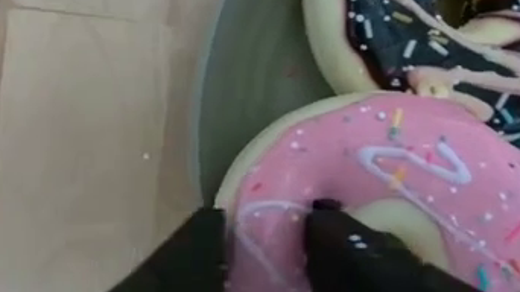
If the pink donut at <362, 149> were pushed sideways toward the image's middle, would it go right or left?

left

Is the pink donut at <362, 149> lost if only the left half of the frame is kept?

yes

